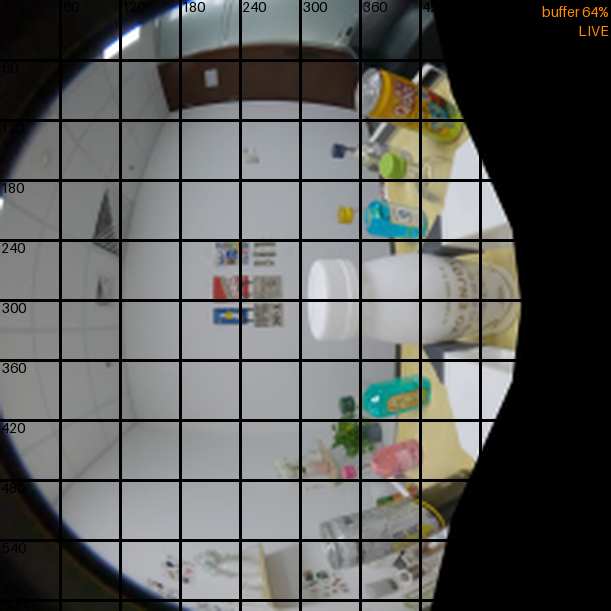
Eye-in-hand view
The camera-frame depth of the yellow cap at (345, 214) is 22.2 cm.
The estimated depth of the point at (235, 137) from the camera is 193.0 cm.
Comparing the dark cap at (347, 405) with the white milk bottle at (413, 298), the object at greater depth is the dark cap.
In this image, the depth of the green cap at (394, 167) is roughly 12.3 cm.
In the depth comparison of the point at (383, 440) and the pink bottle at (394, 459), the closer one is the pink bottle at (394, 459).
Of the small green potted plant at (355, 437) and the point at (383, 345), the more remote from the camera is the point at (383, 345).
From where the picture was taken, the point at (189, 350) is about 176.6 cm away.
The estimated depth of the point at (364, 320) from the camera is 10.4 cm.
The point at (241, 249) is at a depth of 189.0 cm.
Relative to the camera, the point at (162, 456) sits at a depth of 120.6 cm.
